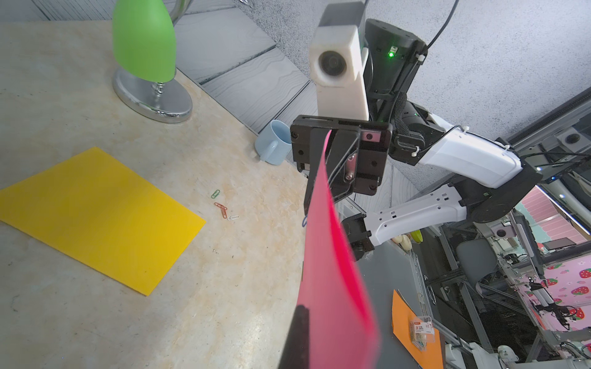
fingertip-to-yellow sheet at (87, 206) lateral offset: Left: 0.309 m.
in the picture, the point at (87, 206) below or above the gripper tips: Above.
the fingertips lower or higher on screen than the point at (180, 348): Higher.
